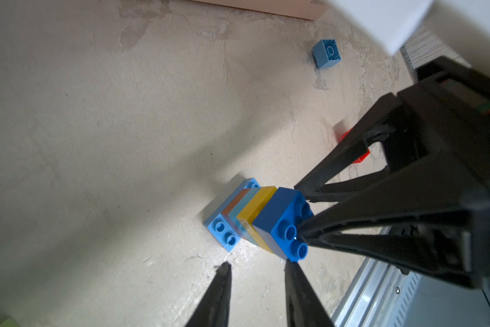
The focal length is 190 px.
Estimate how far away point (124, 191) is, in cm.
15.2
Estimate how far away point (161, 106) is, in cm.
17.4
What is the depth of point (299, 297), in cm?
7.3
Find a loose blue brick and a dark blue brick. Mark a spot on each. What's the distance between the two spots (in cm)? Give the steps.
Loose blue brick: at (326, 54), depth: about 27.4 cm
Dark blue brick: at (281, 219), depth: about 11.5 cm
Difference across the image: about 19.8 cm
Depth difference = 27.4 - 11.5 = 15.9 cm
Straight-line distance = sqrt(difference across the image^2 + depth difference^2) = sqrt(19.8^2 + 15.9^2) = 25.4 cm
